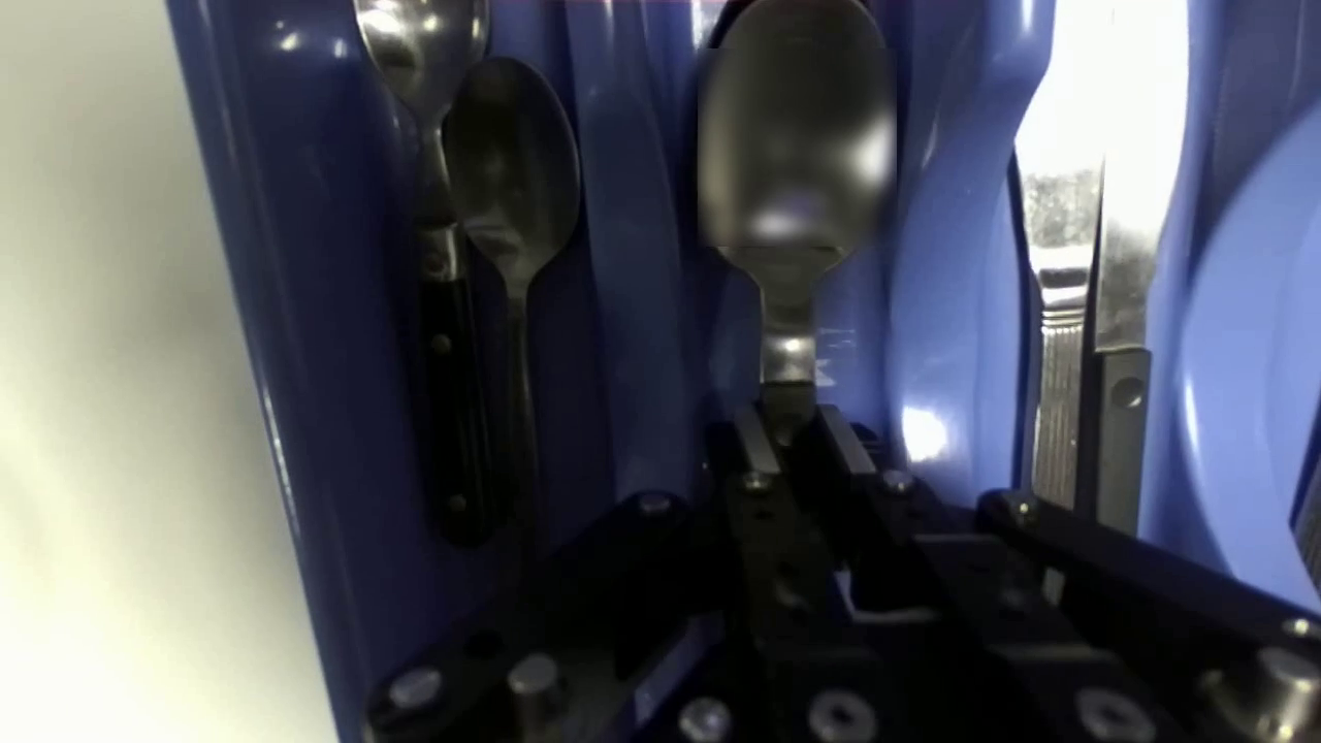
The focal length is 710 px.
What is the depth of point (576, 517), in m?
0.182
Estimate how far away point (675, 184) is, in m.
0.157
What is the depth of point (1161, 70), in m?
0.150
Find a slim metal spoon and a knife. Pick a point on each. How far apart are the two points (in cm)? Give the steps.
Slim metal spoon: pixel (796, 125), depth ≈ 14.6 cm
Knife: pixel (1149, 32), depth ≈ 14.8 cm
Gap in the image plane ≈ 7.7 cm
Depth gap = 14.8 − 14.6 = 0.2 cm
Total distance = √(gap in the image plane² + depth gap²) = √(7.7² + 0.2²) = 7.7 cm
